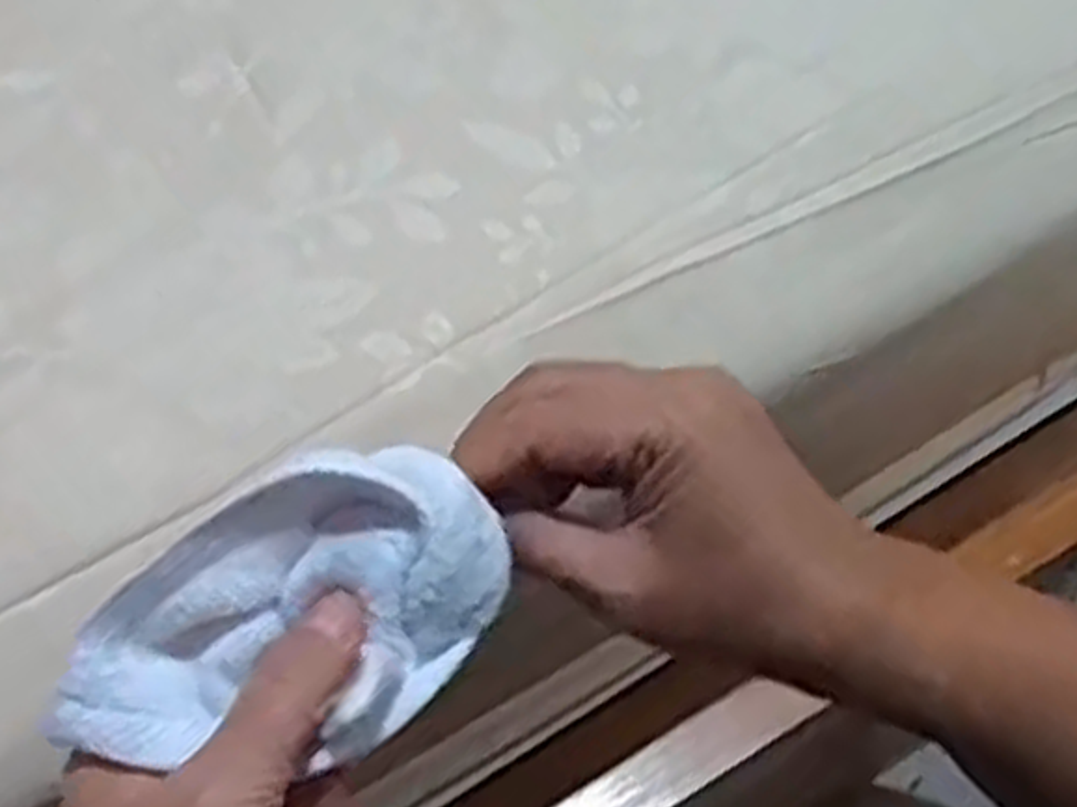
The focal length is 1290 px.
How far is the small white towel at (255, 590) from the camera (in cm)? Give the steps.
Edge pixels: (80, 755), (450, 459)
True size ≈ 11.6 cm
Apparent size = √((450 − 80)² + (755 − 459)²) = 474 px
Depth = focal length × true size / apparent size = 1290 × 11.6 / 474 = 31.6 cm
